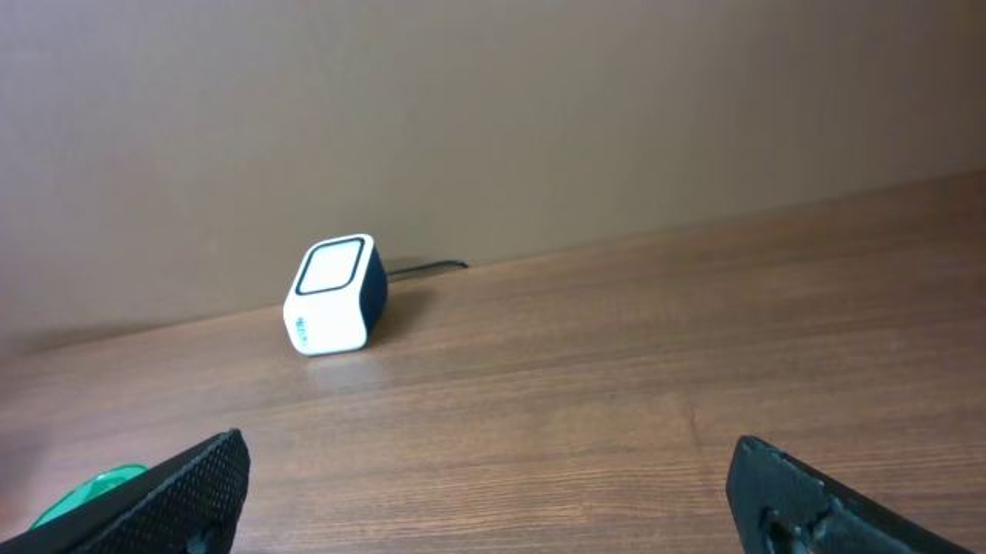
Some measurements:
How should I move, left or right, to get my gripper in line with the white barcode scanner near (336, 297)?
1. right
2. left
2
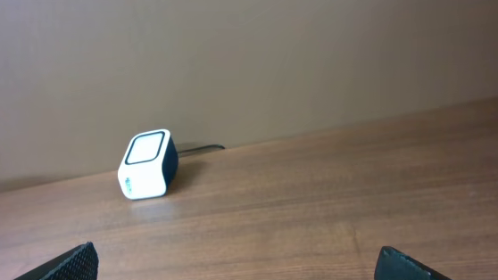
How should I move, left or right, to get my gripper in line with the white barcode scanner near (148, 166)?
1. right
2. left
2
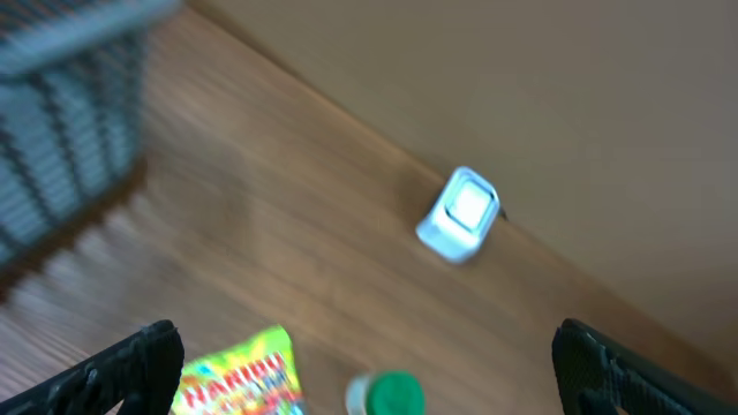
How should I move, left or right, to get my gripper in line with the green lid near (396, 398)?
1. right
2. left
1
